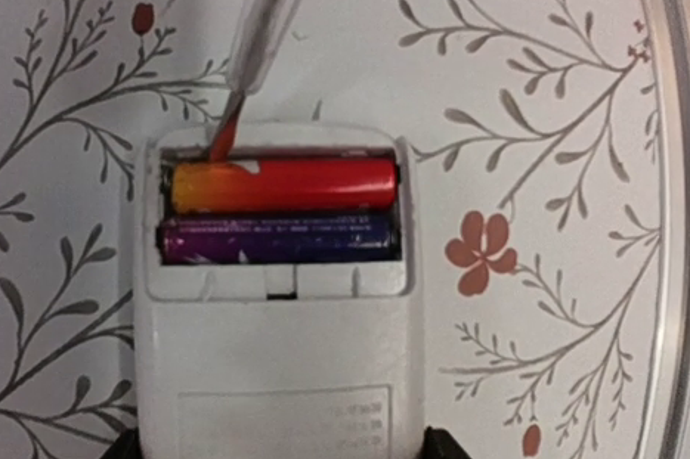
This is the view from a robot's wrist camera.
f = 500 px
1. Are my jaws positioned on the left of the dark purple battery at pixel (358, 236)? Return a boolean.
true
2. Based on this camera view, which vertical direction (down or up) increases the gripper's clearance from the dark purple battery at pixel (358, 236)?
down
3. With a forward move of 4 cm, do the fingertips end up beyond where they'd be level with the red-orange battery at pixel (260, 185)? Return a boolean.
true
